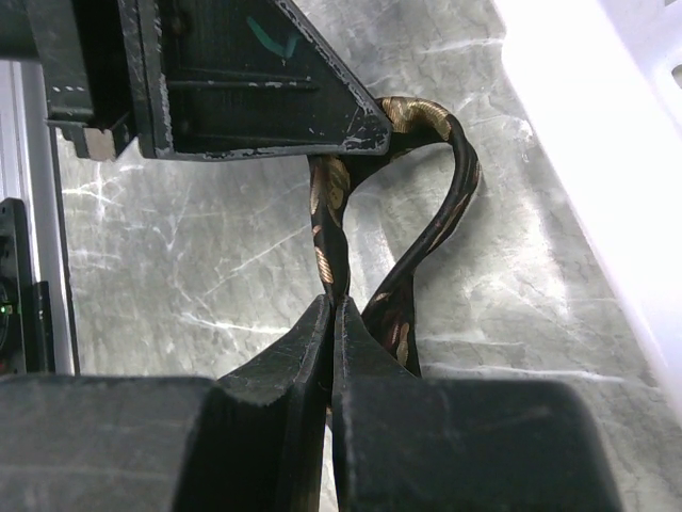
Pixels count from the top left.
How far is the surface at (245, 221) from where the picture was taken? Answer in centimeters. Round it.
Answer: The distance between the lens and the surface at (245, 221) is 24 centimeters.
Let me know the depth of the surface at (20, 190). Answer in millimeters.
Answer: The distance between the lens and the surface at (20, 190) is 372 millimeters.
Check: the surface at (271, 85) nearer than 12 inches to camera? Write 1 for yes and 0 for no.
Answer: 1
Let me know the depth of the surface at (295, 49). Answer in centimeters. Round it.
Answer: From the viewpoint of this photo, the surface at (295, 49) is 14 centimeters away.
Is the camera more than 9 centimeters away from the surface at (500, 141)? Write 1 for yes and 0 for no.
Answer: 1
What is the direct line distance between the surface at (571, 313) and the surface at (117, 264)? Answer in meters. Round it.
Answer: A straight line from the surface at (571, 313) to the surface at (117, 264) would be 0.29 meters long.
